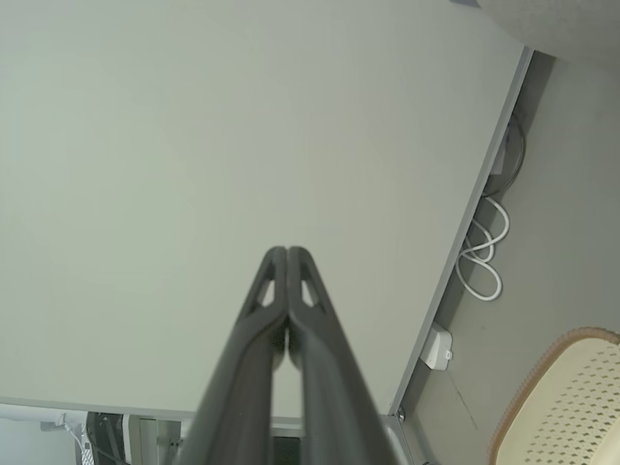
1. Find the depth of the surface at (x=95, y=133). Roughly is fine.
59 cm
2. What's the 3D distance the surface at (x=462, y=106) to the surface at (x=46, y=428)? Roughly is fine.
114 cm
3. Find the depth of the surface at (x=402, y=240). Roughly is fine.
75 cm
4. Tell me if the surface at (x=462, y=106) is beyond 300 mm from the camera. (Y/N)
Y
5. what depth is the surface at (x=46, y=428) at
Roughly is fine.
83 cm
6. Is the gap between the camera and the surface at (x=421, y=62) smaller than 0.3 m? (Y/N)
N
